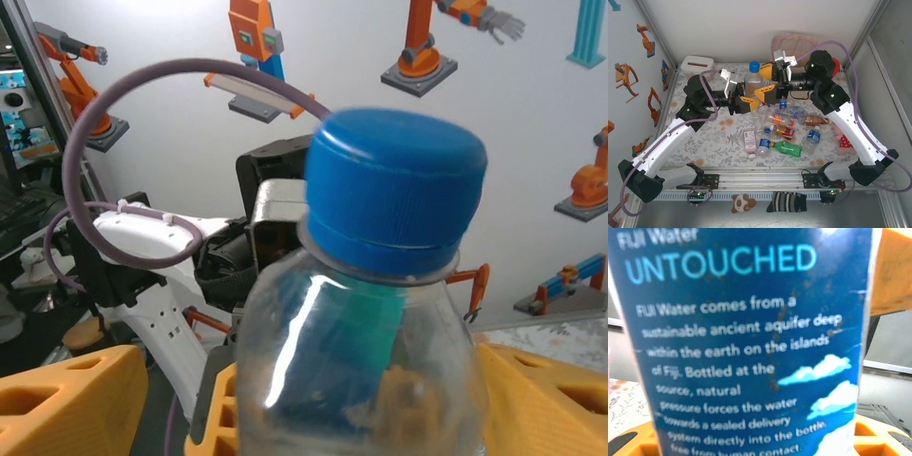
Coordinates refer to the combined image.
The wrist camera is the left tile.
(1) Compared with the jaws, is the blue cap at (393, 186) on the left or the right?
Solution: right
